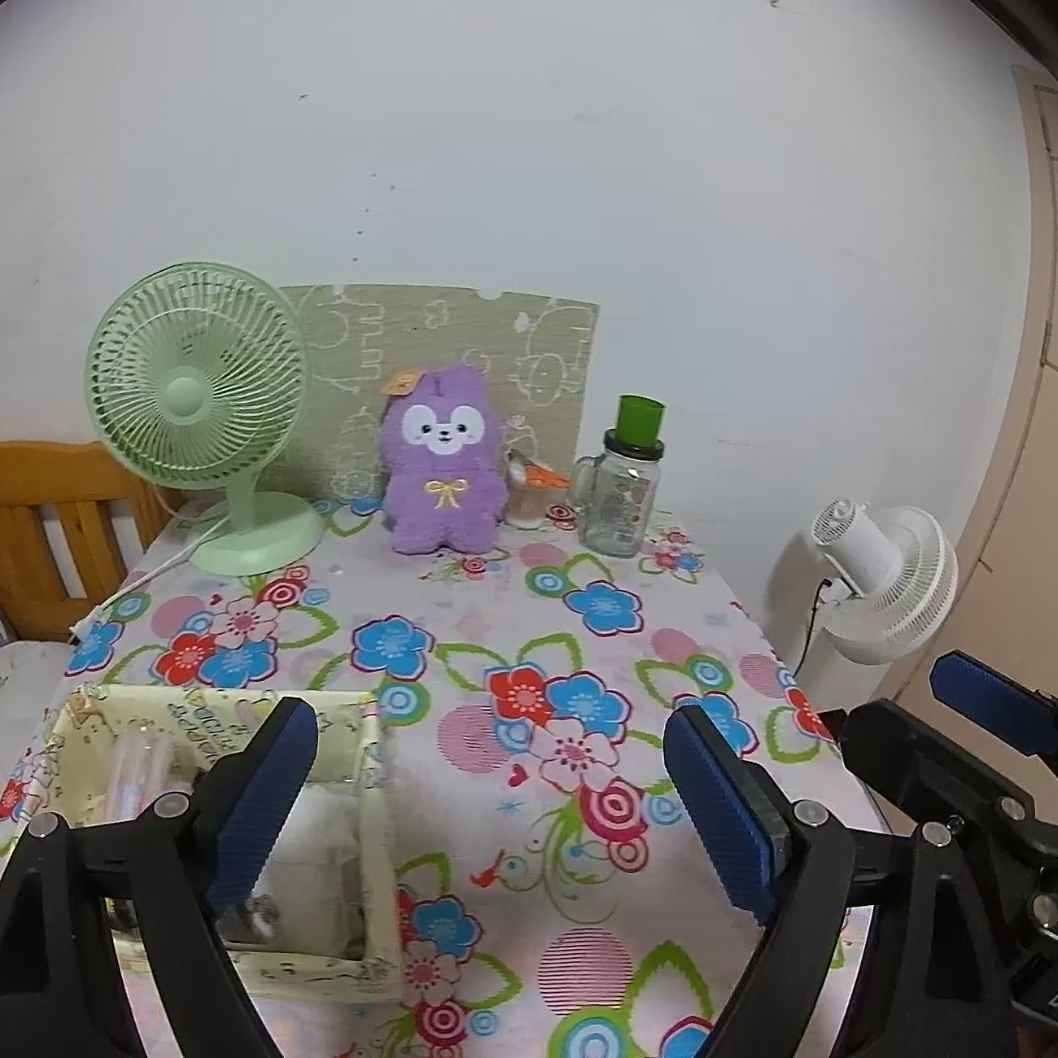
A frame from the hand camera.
Operator: where is the cloth at (482, 634) relative to the plush at (443, 464) in camera left/right, up/down, forward/back terms? No need to be exact.
Robot: right by 43 mm, down by 172 mm and back by 73 mm
Operator: Given a maximum jaw aperture of 300 mm, is the plush too wide to be grasped between the jaws? Yes or no?
Robot: no
